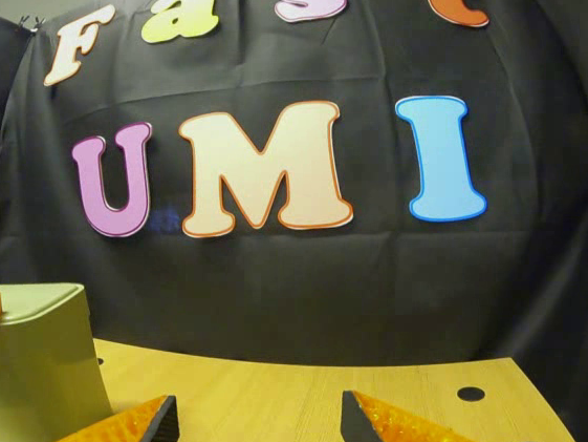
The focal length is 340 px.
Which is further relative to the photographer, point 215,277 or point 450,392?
point 215,277

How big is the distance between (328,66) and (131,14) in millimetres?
677

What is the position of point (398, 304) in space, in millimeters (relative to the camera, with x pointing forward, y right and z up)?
(657, 223, -194)

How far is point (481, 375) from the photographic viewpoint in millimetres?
558

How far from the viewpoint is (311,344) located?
0.687 meters

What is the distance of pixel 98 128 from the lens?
764 millimetres

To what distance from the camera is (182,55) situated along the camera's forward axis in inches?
29.24

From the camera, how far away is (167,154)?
28.93 inches

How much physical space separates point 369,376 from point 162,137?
76.7cm

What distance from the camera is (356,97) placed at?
68.4cm

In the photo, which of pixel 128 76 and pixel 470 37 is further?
pixel 128 76

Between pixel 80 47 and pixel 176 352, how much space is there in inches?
43.65

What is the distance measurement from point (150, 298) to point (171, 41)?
780mm

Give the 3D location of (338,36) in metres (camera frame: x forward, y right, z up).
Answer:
(0.697, 0.118, 0.511)

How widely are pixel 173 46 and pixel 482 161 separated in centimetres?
82.3

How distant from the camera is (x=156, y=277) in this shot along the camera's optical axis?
0.736 m

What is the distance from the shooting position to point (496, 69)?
632 mm

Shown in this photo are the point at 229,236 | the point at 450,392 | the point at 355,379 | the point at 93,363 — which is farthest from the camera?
the point at 229,236

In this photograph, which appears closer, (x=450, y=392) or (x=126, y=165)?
(x=450, y=392)

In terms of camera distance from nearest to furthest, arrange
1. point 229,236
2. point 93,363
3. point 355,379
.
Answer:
point 93,363 → point 355,379 → point 229,236

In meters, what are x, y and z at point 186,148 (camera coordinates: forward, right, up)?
(0.729, -0.245, 0.194)

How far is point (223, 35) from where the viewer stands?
0.734 metres

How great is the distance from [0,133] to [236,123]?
890mm
